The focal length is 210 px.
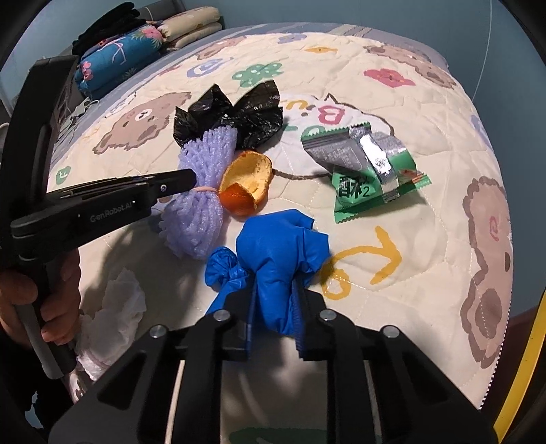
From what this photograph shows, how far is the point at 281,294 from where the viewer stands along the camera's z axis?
0.339 feet

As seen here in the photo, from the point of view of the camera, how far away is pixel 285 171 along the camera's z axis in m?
0.181

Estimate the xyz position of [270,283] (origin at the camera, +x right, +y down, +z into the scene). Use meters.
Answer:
(-0.002, 0.032, 0.105)

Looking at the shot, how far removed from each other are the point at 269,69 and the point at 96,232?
37.2 centimetres

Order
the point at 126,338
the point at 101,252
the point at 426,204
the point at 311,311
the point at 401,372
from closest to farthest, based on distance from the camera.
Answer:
the point at 401,372 → the point at 311,311 → the point at 126,338 → the point at 426,204 → the point at 101,252

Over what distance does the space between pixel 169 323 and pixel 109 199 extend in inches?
3.75

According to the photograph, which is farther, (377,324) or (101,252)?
(101,252)

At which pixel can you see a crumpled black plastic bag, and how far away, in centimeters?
(232, 112), 19.8 centimeters

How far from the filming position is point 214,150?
173mm

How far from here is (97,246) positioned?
0.171 metres

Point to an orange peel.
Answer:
[246, 181]

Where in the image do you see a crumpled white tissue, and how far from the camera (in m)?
(113,314), 0.110 m

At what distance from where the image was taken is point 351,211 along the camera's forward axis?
0.474 ft

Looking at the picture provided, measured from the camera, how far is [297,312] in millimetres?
84

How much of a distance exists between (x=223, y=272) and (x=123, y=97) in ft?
3.121

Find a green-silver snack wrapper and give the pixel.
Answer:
(365,171)

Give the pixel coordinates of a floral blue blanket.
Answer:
(119, 55)

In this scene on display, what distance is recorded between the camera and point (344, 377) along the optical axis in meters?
0.047

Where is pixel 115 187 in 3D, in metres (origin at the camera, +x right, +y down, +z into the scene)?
(-0.089, -0.019, 0.091)

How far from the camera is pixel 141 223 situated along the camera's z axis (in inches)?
6.91

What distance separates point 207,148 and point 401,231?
17.3 cm

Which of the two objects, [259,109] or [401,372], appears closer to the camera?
[401,372]

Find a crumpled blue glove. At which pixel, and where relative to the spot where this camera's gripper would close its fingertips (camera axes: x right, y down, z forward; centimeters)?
(276, 252), offset (0.0, -2.0, -2.0)
